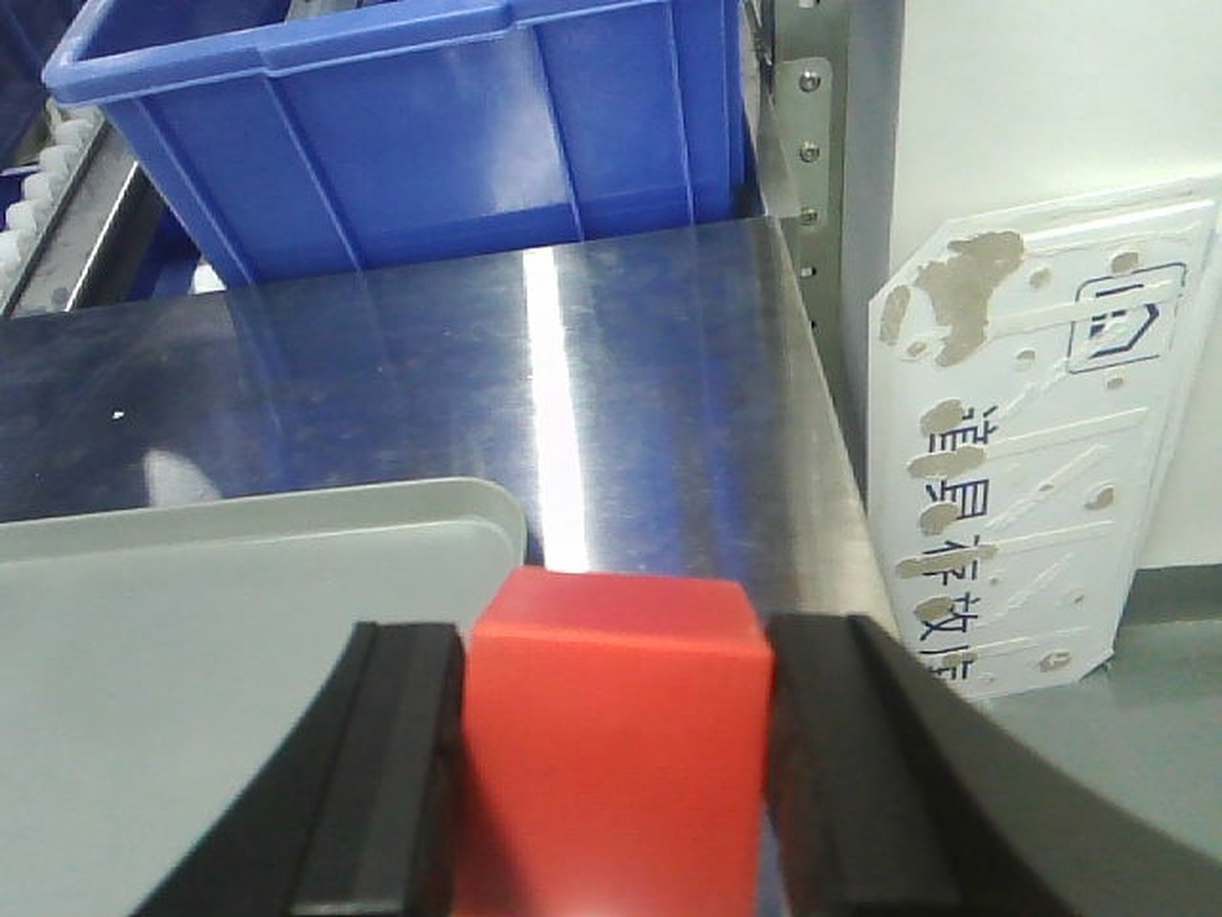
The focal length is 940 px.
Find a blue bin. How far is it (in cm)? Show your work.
Pixel: (375, 134)
Edge pixels: (130, 142), (741, 142)
Size in the image = 741 - 130 = 611 px
Physical size: about 31.9 cm
Distance = focal length * physical size / size in the image = 940 * 31.9 / 611 = 49.1 cm
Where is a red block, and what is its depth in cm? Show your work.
Pixel: (617, 698)
Edge pixels: (466, 740), (764, 754)
Size in the image = sqrt((764 - 466)^2 + (754 - 740)^2) = 298 px
Physical size: about 3.2 cm
Distance = focal length * physical size / size in the image = 940 * 3.2 / 298 = 10.1 cm
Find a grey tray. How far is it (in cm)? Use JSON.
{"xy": [172, 639], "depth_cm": 36.1}
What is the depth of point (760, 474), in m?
0.39
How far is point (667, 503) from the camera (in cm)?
38.2
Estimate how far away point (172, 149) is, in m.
0.49
